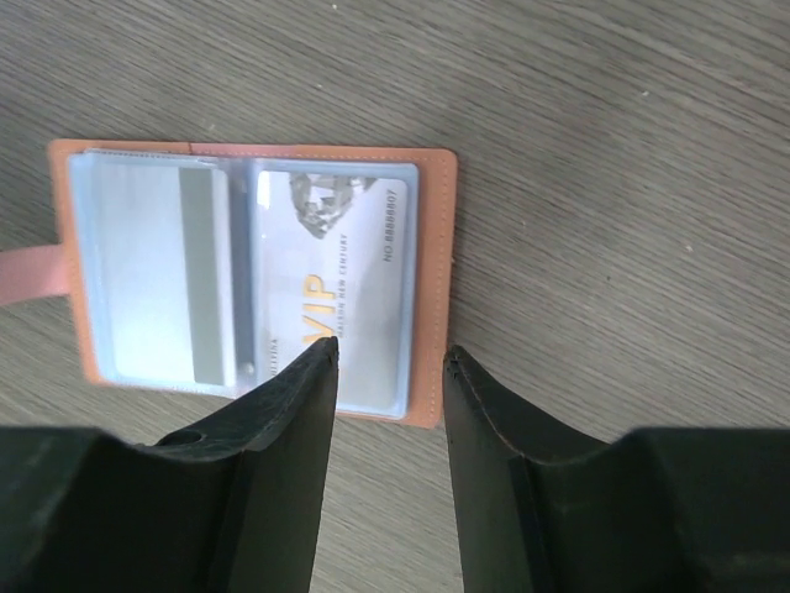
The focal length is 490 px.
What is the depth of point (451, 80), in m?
0.161
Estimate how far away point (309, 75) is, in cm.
16.9
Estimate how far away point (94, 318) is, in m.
0.206
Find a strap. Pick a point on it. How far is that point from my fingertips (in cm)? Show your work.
Where the fingertips would meet: pixel (387, 354), depth ≈ 14.9 cm
Strap: pixel (25, 274), depth ≈ 21.2 cm
Forward = object depth - fingertip depth = 21.2 - 14.9 = 6.3 cm
Right of the fingertips ≈ -16.2 cm
Down from the fingertips ≈ -2.7 cm
Straight-line distance = sqrt(forward^2 + right^2 + down^2) = sqrt(6.3^2 + (-16.2)^2 + (-2.7)^2) = 17.6 cm
